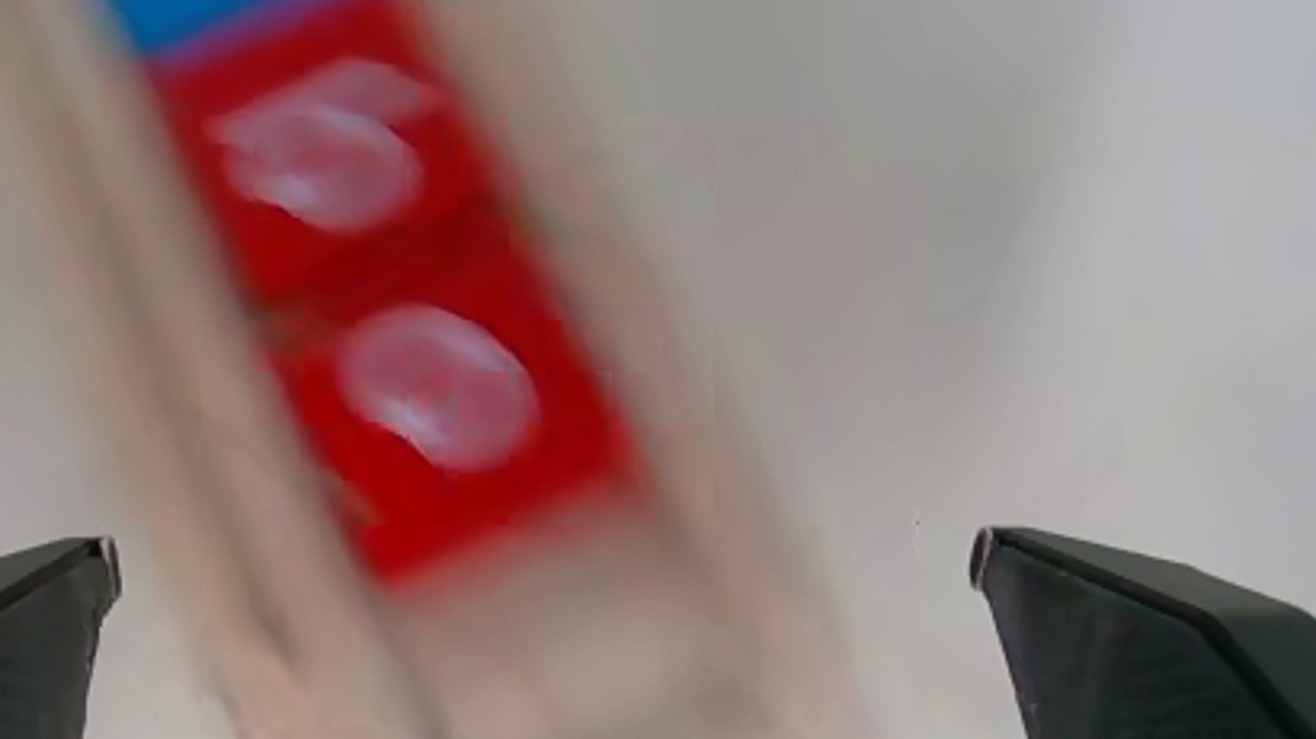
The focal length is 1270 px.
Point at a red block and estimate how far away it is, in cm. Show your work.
Position in the image: (328, 139)
Edges: (202, 192), (447, 82)
Size in pixels = sqrt((447 - 202)**2 + (192 - 82)**2) = 269 px
Real size ~ 3.3 cm
Depth = focal length * real size / size in pixels = 1270 * 3.3 / 269 = 15.6 cm
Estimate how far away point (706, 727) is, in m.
0.146
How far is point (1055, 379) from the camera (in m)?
0.163
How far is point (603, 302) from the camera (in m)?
0.152
